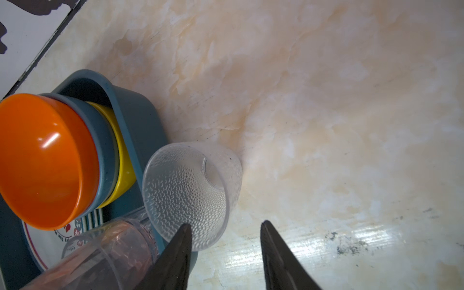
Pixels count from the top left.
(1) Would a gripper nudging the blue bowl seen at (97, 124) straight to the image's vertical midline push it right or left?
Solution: right
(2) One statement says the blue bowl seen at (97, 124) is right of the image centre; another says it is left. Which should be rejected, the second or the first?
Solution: the first
